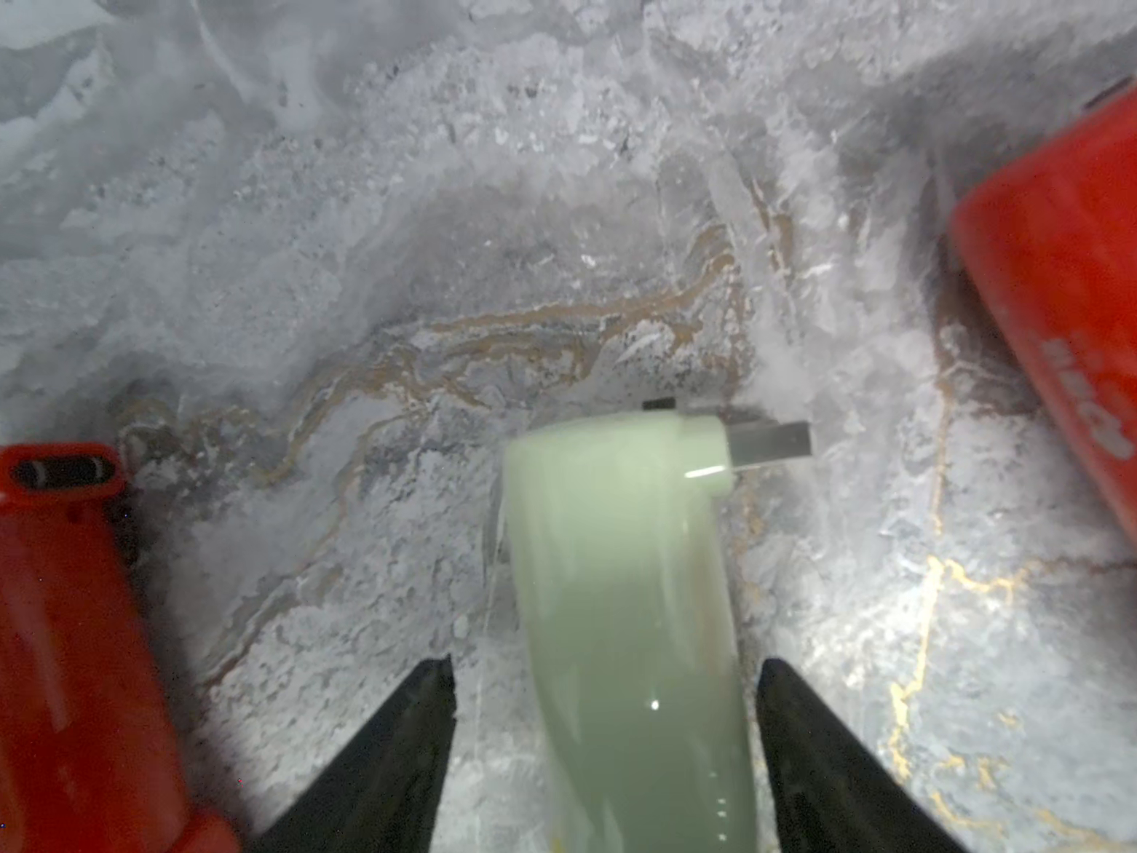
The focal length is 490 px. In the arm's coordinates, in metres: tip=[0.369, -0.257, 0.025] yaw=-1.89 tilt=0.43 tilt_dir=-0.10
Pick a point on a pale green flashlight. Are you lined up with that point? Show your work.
Pale green flashlight: at (627, 574)
Where the gripper would land: (604, 688)
Error right in the image ≈ 0.006 m
Error up in the image ≈ 0.027 m
Image right, in the arm's axes = (cos(yaw), sin(yaw)) = (cos(-1.89), sin(-1.89)) = (-0.314, -0.949)
Image up, in the arm's axes = (-sin(yaw), cos(yaw)) = (0.949, -0.314)
Move = error right · image right + error up · image up = 0.006 · (-0.314, -0.949) + 0.027 · (0.949, -0.314) = (0.024, -0.014) m
Goal = tip + move = (0.369, -0.257) + (0.024, -0.014) = (0.393, -0.271) m
Distance to move = √(0.024² + (-0.014)²) = 0.028 m
Lined up (within 0.02 m)? 0.028 ≥ 0.02, so no
